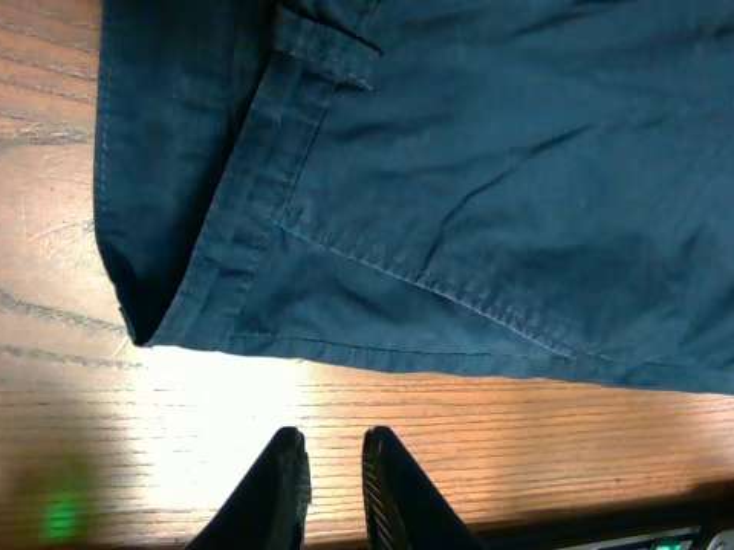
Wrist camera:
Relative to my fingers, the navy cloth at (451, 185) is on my right.
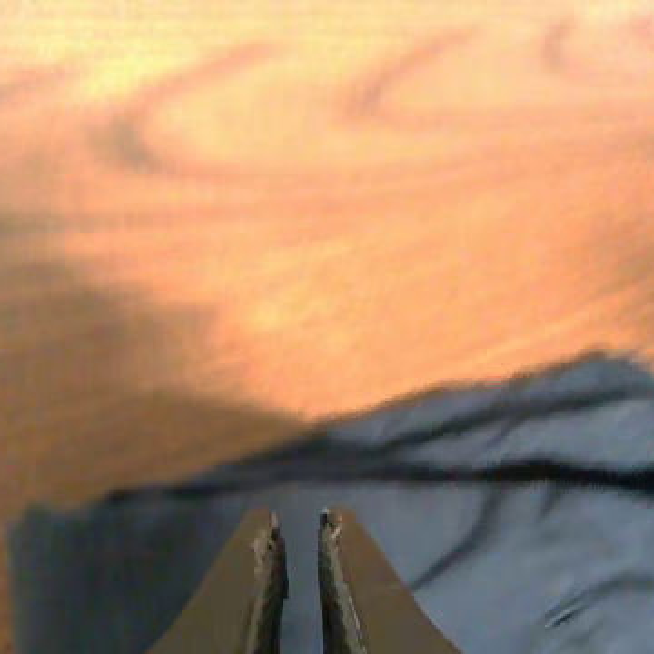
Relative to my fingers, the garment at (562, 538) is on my right.
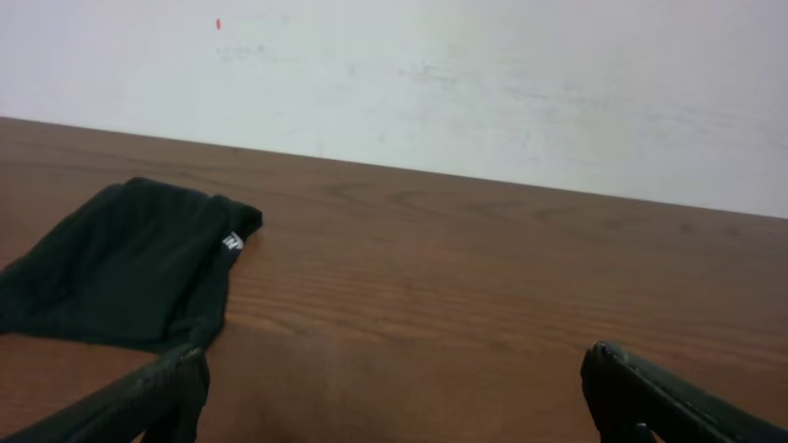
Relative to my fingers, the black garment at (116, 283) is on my left.
